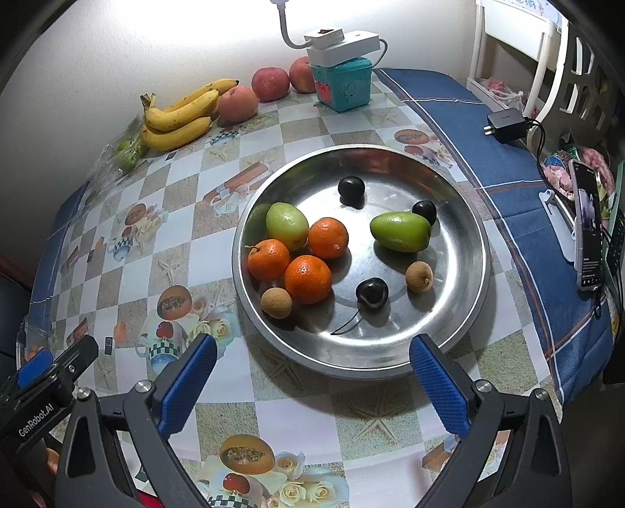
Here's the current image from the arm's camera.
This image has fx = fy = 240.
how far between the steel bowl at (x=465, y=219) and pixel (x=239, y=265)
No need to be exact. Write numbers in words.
Two hundred eighteen millimetres.

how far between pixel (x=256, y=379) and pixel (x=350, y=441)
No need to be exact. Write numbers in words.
Ninety-eight millimetres.

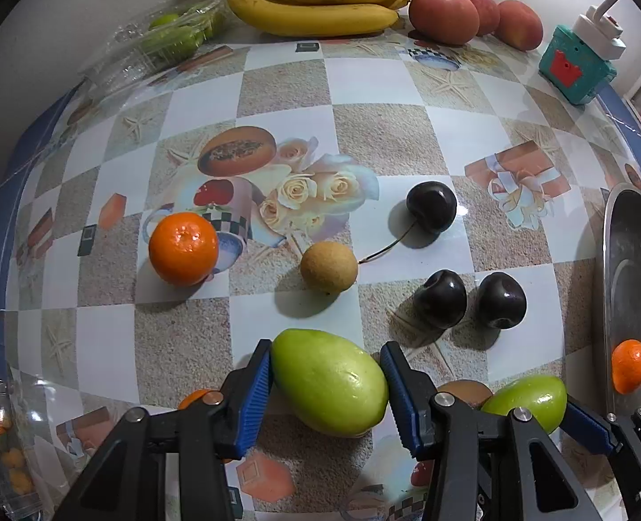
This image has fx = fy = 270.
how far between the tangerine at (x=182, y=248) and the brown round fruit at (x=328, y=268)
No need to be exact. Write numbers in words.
Sixty-seven millimetres.

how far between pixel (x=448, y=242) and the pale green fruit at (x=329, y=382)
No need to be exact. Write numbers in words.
Ninety-nine millimetres.

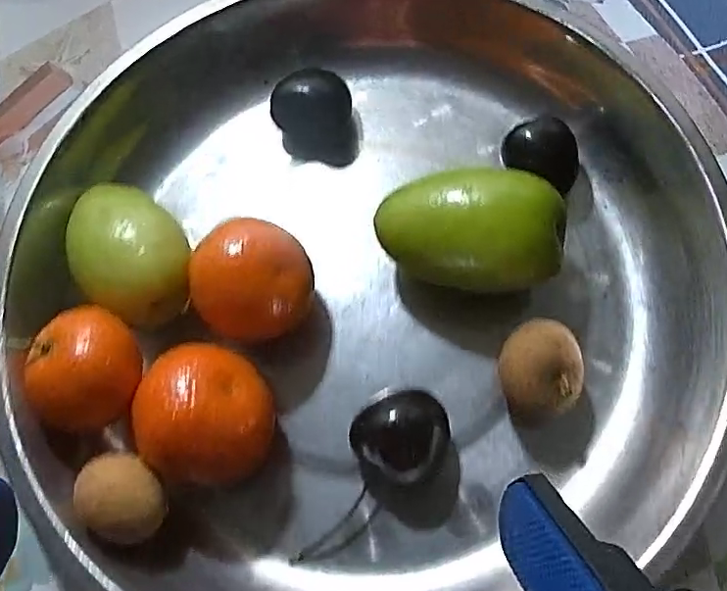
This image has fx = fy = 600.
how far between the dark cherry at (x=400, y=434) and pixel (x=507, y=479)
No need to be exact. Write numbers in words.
Thirty-nine millimetres.

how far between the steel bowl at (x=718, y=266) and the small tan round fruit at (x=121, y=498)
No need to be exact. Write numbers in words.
One hundred eighty-one millimetres.

